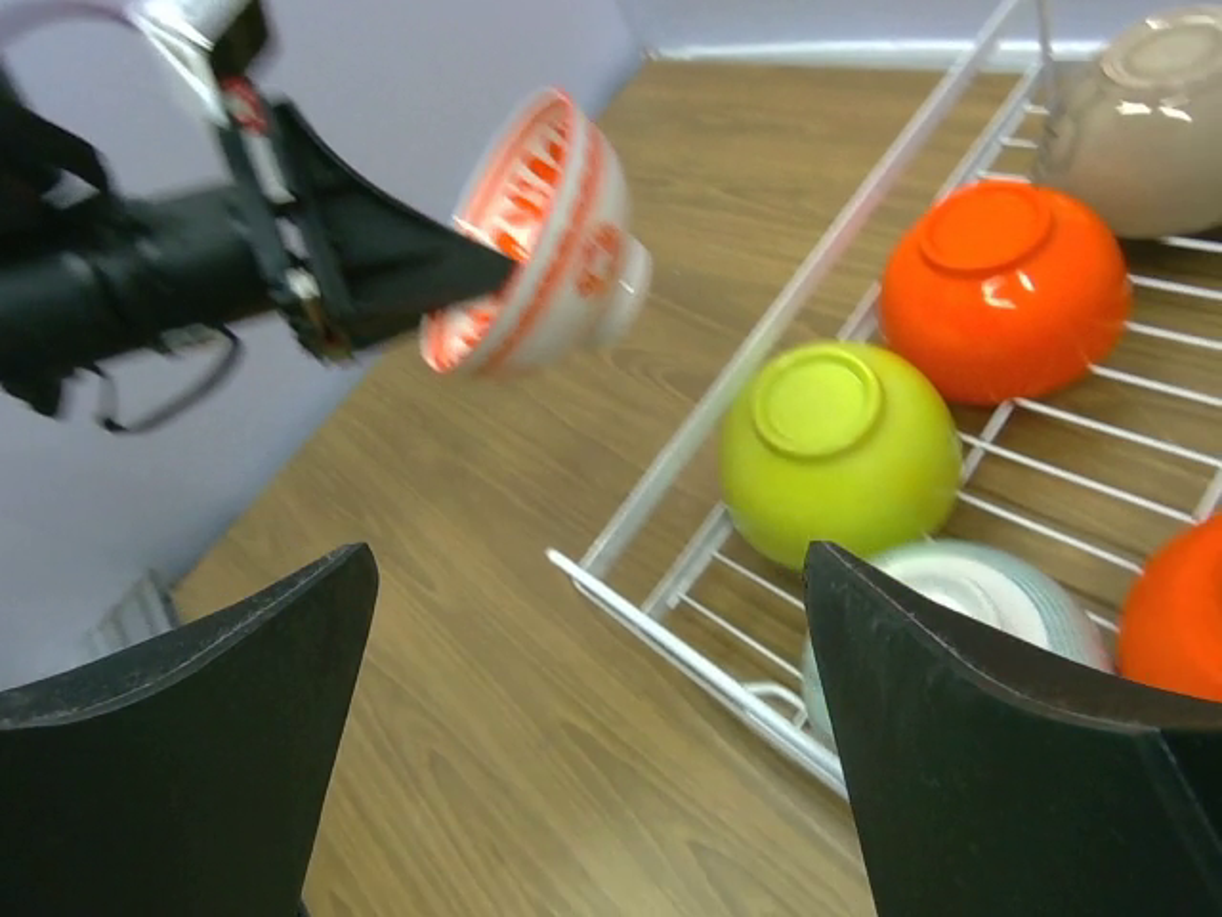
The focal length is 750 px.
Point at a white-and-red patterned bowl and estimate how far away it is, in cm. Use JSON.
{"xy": [541, 314], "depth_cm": 25.8}
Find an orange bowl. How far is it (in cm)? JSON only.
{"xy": [1007, 295], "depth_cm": 31.3}
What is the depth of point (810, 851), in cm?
32.2
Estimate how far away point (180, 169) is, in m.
0.601
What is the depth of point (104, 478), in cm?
65.5
